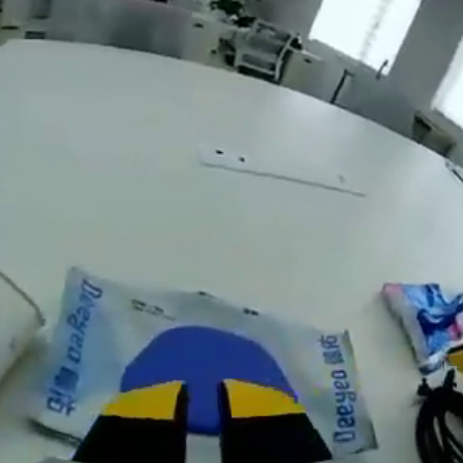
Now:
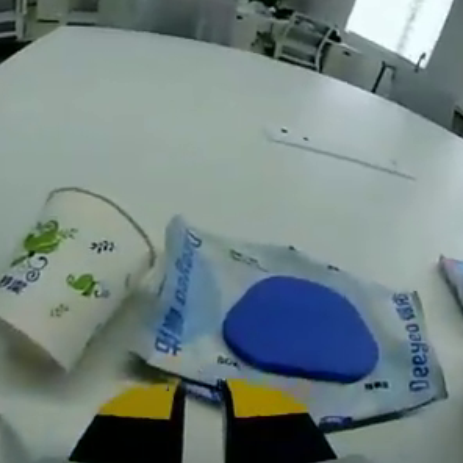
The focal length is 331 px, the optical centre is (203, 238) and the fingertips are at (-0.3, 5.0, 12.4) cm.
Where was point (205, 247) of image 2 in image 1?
[105, 298]
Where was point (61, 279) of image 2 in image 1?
out of view
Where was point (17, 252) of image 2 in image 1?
out of view
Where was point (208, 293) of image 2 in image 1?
[107, 347]
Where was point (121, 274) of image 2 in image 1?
[4, 339]
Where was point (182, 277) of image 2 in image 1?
[76, 333]
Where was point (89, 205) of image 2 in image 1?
out of view
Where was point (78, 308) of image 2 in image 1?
out of view
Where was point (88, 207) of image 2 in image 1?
out of view
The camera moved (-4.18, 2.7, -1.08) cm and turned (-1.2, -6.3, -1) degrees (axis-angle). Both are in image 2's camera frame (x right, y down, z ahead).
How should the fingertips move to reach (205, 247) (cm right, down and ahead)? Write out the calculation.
In image 1: (105, 298)
Lens distortion: small
Without the rotation = (105, 298) rotated by (1.2, 6.3, 1) degrees = (143, 288)
Disparity in x = 143 - 205 = -62 px
Pixels from centre = 143 - 203 = -60 px
Depth = (focal length * move right - pixels from centre * move ahead) / disparity = (331 * (-4.18) - (-60) * (-1.08)) / (-62) = (-1383.58 - 64.8) / (-62) = -1448.38 / (-62) = 23.4 cm
Right of the camera = (x - centre x) * depth / focal length = (205 - 203) * 23.4 / 331 = 0.1 cm
Down from the camera = (y - centre y) * depth / focal length = (247 - 238) * 23.4 / 331 = 0.6 cm
From the fingertips = (right, down, depth) - fingertips = (0.1, 0.6, 23.4) - (-0.3, 5.0, 12.4) = (0.4, -4.4, 11.0) cm
If I closed now, would that point be between the fingertips? no
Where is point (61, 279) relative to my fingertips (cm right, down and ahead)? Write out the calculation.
In image 1: out of view, so can't triangulate
Depth by eye: about 13.3 cm
Right of the camera: about -6.1 cm
Down from the camera: about 1.8 cm
From the fingertips = (right, down, depth) - fingertips = (-6.1, 1.8, 13.3) - (-0.3, 5.0, 12.4) = (-5.8, -3.2, 0.9) cm
If I closed now, would that point be between the fingertips? no
